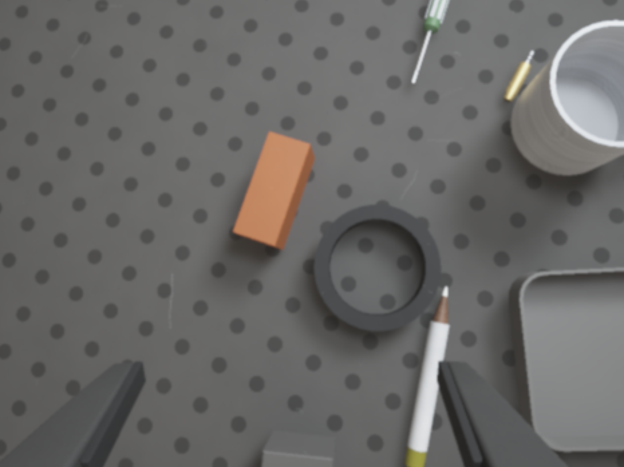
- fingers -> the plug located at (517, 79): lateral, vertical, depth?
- 6.8 inches to the right, 2.0 inches up, 12.1 inches forward
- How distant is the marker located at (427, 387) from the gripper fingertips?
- 10.5 inches
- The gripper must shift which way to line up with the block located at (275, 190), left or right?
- Left
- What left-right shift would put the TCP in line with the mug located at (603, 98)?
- 9.5 inches to the right
